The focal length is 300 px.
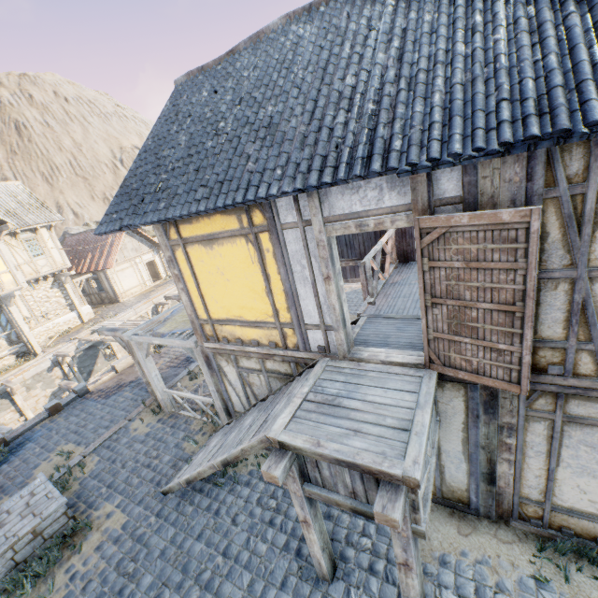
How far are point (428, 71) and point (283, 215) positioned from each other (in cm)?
244

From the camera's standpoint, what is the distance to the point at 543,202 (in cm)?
308

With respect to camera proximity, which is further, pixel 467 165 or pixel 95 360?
pixel 95 360

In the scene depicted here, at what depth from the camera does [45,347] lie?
60.4 feet

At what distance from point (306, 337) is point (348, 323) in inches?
31.9

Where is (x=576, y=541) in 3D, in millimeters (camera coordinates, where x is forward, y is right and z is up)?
(4516, 4184, -3662)

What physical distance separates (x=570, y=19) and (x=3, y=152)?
95.4 meters

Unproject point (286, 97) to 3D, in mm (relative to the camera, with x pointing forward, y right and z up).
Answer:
(4684, -198, 3154)

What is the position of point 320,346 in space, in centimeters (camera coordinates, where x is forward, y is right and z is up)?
(529, 37, -83)

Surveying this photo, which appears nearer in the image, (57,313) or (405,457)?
(405,457)

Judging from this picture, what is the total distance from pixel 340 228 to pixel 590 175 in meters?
2.57

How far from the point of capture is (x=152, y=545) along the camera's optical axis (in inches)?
235

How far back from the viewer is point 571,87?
2477 mm

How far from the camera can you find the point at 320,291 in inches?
190

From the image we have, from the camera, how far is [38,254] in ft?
63.3

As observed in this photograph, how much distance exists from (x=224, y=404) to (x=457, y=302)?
6029 mm

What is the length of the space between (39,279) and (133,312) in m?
5.78

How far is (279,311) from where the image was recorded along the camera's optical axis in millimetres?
5422

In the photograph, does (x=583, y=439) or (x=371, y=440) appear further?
(x=583, y=439)

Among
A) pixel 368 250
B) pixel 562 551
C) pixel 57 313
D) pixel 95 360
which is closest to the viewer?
pixel 562 551

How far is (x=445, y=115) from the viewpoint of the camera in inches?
118

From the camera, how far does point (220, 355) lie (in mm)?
6777

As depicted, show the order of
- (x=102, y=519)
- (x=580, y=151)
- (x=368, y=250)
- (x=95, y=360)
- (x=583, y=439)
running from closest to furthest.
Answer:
(x=580, y=151) → (x=583, y=439) → (x=102, y=519) → (x=368, y=250) → (x=95, y=360)
